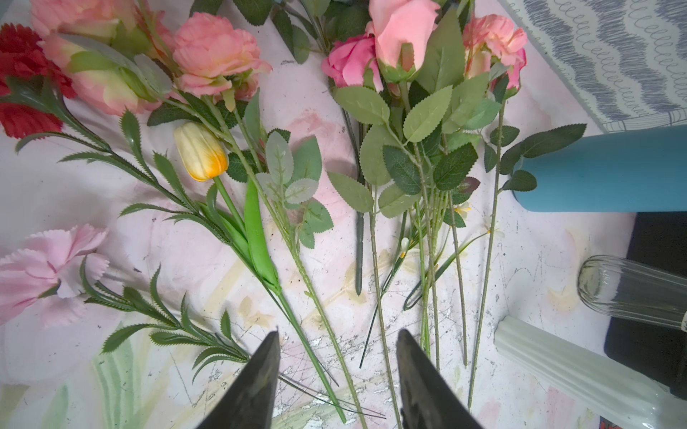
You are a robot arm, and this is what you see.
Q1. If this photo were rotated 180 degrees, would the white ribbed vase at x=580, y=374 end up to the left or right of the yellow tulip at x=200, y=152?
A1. Left.

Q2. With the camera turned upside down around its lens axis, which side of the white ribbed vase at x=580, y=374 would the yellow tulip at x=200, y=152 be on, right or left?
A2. Right.

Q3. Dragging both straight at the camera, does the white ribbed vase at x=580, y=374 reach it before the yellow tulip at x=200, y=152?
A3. No.

